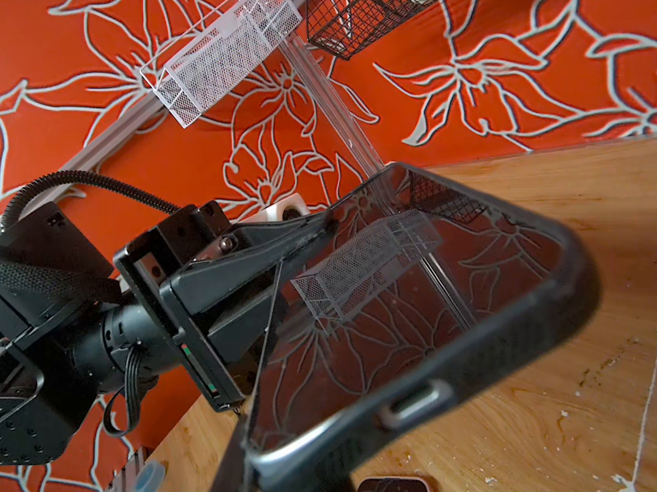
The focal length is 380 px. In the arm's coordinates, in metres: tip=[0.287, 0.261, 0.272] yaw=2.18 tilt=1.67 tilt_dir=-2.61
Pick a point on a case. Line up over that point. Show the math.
Case: at (531, 348)
Spot straight below the gripper: below the image
Error right in the image ≈ 0.056 m
Error up in the image ≈ -0.024 m, ignoring height (the point only appears above the landing spot because of the viewpoint)
Image right, in the arm's axes = (cos(yaw), sin(yaw)) = (cos(2.18), sin(2.18)) = (-0.572, 0.820)
Image up, in the arm's axes = (-sin(yaw), cos(yaw)) = (-0.820, -0.572)
Move = error right × image right + error up × image up = 0.056 × (-0.572, 0.820) + (-0.024) × (-0.820, -0.572) = (-0.012, 0.060) m
Goal = tip + move = (0.287, 0.261) + (-0.012, 0.060) = (0.275, 0.321) m
Distance to move = √((-0.012)² + 0.060²) = 0.061 m
Lined up already (within 0.02 m)? 0.061 ≥ 0.02, so no
